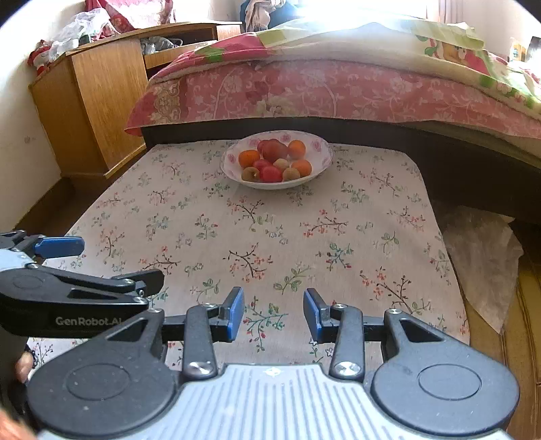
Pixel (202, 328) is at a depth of 0.079 m.
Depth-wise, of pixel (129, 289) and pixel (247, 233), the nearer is pixel (129, 289).
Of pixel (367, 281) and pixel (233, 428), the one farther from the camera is pixel (367, 281).
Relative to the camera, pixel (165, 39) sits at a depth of 0.843 m.
